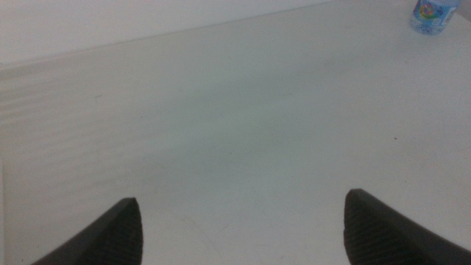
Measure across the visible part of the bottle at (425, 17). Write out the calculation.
Real size ≈ 6.9 cm
Edges: (411, 17), (450, 17)
Size in the image = 450 - 411 = 39 px
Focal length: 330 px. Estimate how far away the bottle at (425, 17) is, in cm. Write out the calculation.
Distance from the camera = focal length · real size / size in the image = 330 · 6.9 / 39 = 58.4 cm
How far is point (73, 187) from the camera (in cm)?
38.5
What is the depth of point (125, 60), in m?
0.551
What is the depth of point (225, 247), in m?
0.346
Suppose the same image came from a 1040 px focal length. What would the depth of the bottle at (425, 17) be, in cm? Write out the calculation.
Distance from the camera = focal length · real size / size in the image = 1040 · 6.9 / 39 = 184.0 cm
